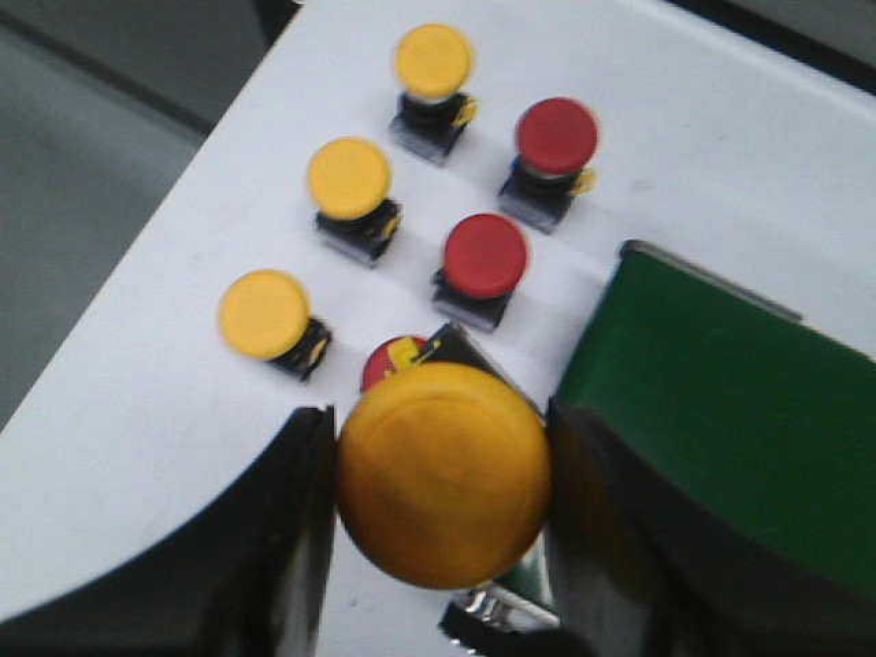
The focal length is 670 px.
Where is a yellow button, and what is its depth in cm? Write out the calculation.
Position in the image: (348, 171)
Opposite edges: (313, 198), (383, 157)
Size in pixels = sqrt((383 - 313)**2 + (198 - 157)**2) = 81 px
True size ~ 3.6 cm
Depth = focal length * true size / size in pixels = 670 * 3.6 / 81 = 29.8 cm
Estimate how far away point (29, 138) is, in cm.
125.3
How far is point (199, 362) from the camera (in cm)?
35.2
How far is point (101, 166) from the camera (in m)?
1.232
